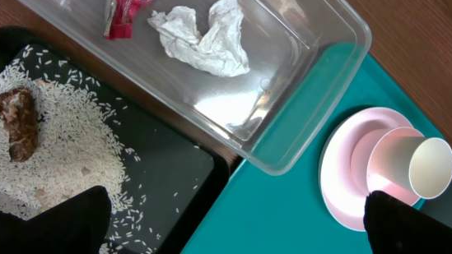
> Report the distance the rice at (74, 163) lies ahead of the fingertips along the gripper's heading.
Roughly 0.163 m.
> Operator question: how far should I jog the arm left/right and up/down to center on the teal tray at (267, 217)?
Right by 0.040 m / down by 0.227 m.
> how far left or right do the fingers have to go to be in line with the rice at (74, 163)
Left by 0.180 m.
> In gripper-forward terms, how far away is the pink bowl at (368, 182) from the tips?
Roughly 0.209 m.
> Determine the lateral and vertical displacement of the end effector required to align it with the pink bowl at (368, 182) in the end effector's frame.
Right by 0.177 m / down by 0.180 m.
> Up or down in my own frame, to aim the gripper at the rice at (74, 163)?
Down.
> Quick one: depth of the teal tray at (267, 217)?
Roughly 0.368 m.
